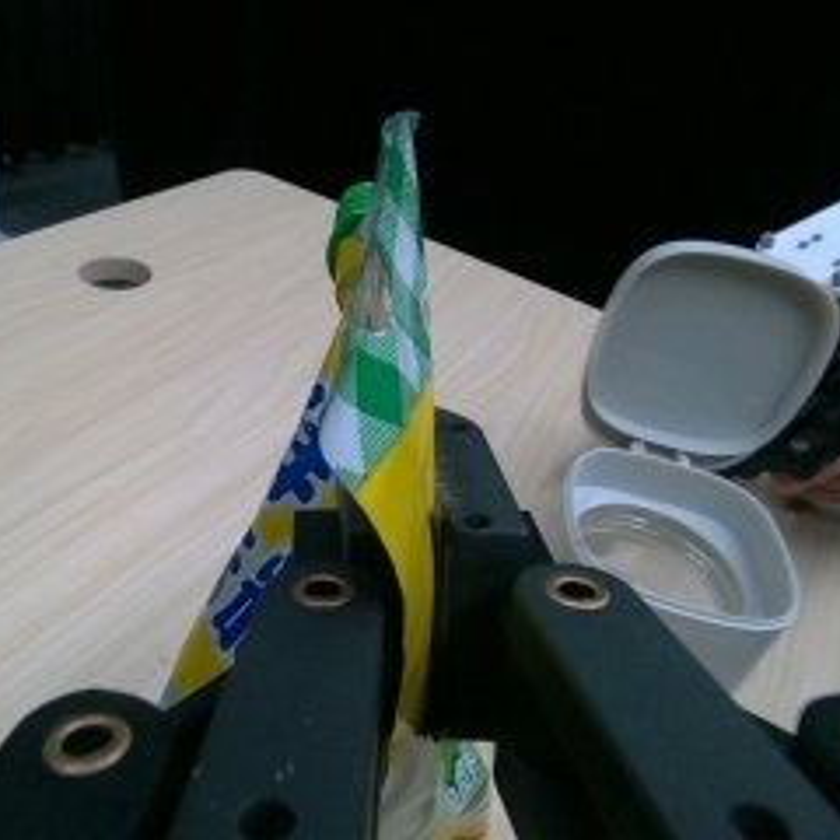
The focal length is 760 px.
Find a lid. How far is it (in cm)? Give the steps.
Pixel: (719, 327)
Edges: (603, 312), (810, 388)
Apparent span = √((810 - 603)² + (388 - 312)²) = 221 px
Actual span ≈ 7.7 cm
Distance from the camera = focal length × actual span / apparent span = 760 × 7.7 / 221 = 26.5 cm
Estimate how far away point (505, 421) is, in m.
0.466
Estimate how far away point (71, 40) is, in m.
2.305
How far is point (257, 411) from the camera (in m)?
0.435
